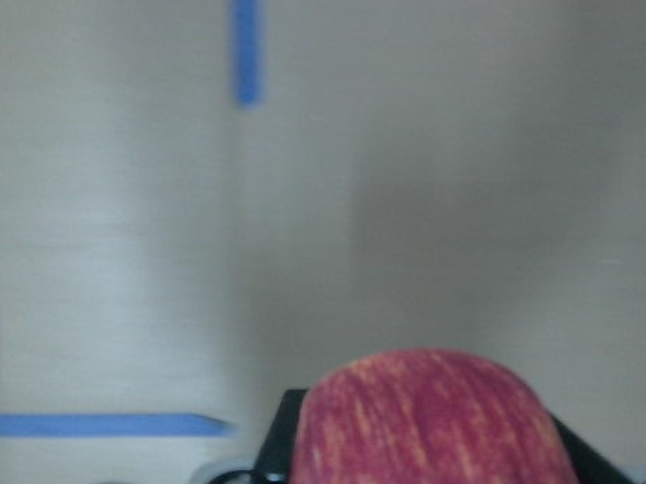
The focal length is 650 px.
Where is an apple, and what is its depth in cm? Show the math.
Position in the image: (427, 450)
Edge pixels: (294, 449), (563, 449)
Apparent size = 563 - 294 = 269 px
Physical size ≈ 4.8 cm
Distance from the camera = focal length * physical size / apparent size = 650 * 4.8 / 269 = 11.6 cm
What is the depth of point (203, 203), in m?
0.245
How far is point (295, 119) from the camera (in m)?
0.237
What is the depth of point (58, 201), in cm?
24.6
